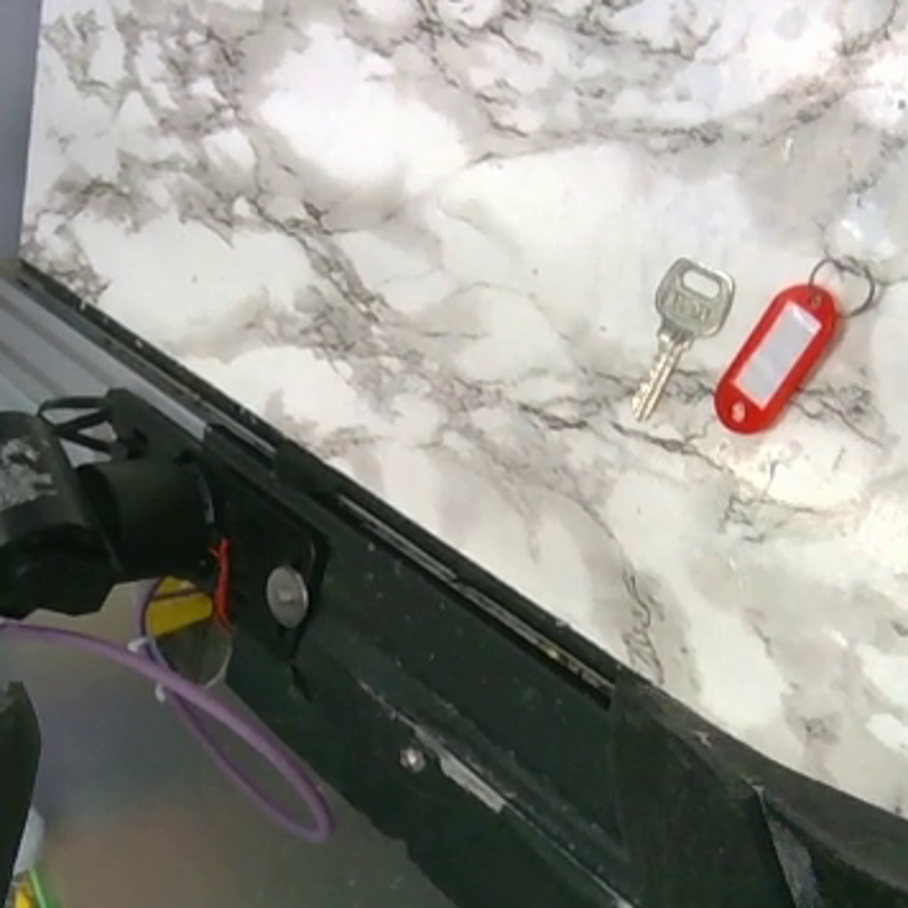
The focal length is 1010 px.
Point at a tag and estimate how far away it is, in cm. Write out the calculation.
Pixel: (794, 335)
Edge pixels: (731, 430), (823, 289)
Size in the image = √((823 - 731)² + (430 - 289)²) = 168 px
Real size ≈ 4.9 cm
Distance from the camera = focal length · real size / size in the image = 1010 · 4.9 / 168 = 29.5 cm
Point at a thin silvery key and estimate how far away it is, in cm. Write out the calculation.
Pixel: (697, 294)
Edge pixels: (642, 418), (707, 268)
Size in the image = √((707 - 642)² + (418 - 268)²) = 163 px
Real size ≈ 5.1 cm
Distance from the camera = focal length · real size / size in the image = 1010 · 5.1 / 163 = 31.6 cm
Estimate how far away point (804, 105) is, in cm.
28.6
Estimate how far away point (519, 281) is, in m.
0.368
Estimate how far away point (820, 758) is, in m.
0.312
